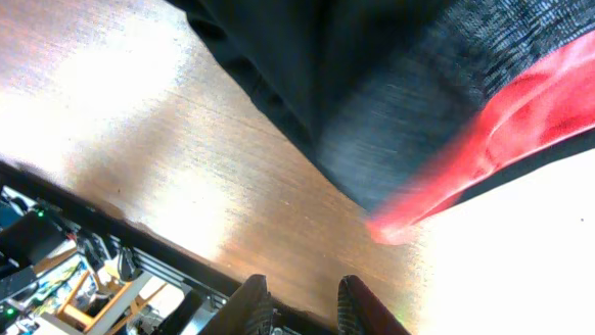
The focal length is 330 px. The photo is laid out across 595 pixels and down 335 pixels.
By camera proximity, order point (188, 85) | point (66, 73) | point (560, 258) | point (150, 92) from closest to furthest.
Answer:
point (560, 258), point (188, 85), point (150, 92), point (66, 73)

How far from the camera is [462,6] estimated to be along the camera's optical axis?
0.108 meters

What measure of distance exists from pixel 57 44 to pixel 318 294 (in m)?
0.337

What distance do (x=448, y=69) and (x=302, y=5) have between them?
70 millimetres

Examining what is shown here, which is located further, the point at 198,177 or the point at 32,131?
the point at 32,131

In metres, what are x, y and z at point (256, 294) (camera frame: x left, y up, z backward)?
(0.010, -0.030, -0.078)

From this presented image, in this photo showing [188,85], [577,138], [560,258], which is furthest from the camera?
[188,85]

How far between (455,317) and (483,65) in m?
0.238

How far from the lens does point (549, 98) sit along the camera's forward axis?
12.1 centimetres

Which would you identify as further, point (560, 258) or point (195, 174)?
point (195, 174)

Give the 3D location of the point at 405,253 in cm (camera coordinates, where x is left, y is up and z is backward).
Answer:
(-8.4, -6.7, -25.6)

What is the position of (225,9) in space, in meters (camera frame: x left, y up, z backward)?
(0.037, 0.080, -0.170)

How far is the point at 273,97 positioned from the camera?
209 millimetres

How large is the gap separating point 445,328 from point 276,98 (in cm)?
25.1

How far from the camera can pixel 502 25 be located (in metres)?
0.105

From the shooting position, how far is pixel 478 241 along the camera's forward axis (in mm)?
219

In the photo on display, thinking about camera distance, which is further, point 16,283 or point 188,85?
point 16,283

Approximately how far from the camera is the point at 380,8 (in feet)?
0.410

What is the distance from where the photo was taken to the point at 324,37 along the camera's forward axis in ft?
0.475

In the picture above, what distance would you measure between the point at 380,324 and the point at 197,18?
20.3cm

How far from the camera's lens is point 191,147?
291 mm

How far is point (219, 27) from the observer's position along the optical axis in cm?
20.1

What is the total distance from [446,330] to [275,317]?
0.194 m
